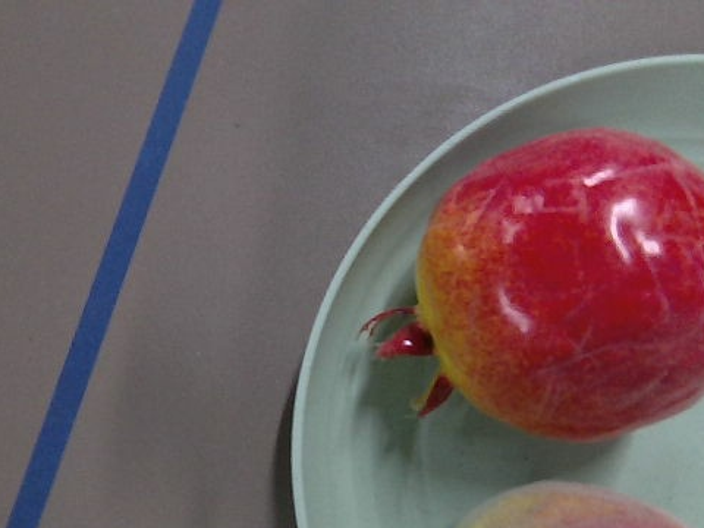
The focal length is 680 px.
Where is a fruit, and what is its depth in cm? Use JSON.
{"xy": [587, 263], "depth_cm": 14.9}
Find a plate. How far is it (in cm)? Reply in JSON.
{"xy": [385, 477], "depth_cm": 20.6}
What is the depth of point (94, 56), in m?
0.243
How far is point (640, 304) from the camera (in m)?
0.146
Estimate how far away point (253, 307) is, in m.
0.225
